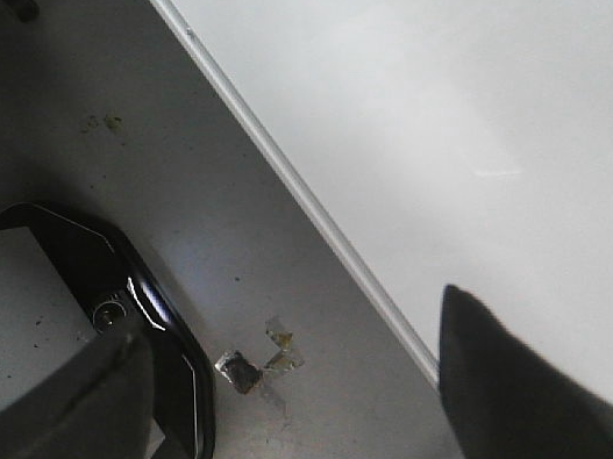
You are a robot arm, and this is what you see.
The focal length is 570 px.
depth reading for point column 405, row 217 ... 0.36 metres
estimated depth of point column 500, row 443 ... 0.09 metres
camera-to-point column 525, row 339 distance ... 0.34 metres
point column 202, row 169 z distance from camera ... 1.09 metres
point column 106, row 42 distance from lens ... 1.11 metres
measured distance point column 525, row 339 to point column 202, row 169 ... 0.84 metres
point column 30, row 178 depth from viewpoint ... 1.06 metres
